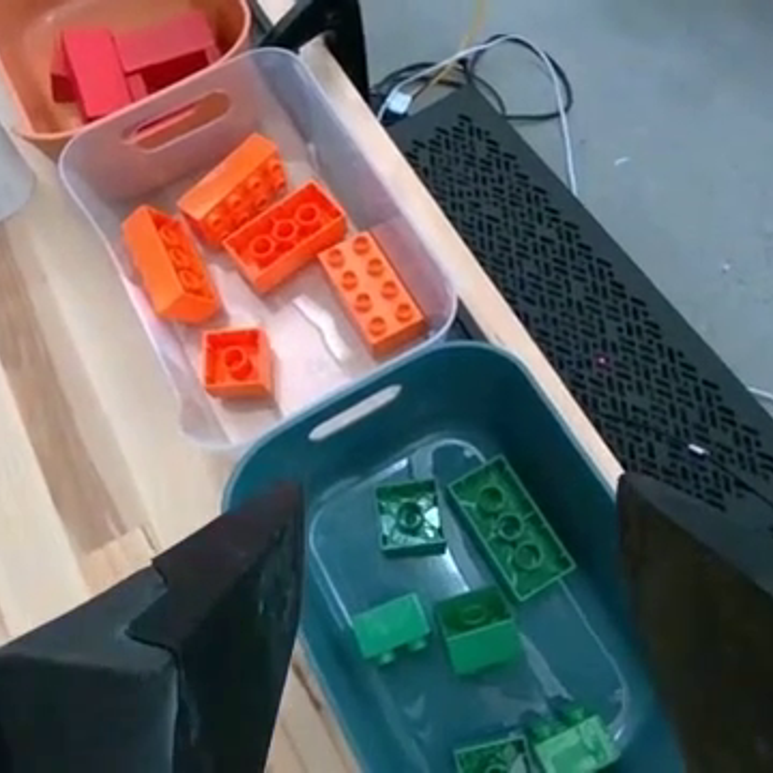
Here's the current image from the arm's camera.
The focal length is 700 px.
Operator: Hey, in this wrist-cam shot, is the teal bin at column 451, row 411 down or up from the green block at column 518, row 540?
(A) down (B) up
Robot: B
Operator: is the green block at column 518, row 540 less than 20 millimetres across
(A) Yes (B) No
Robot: B
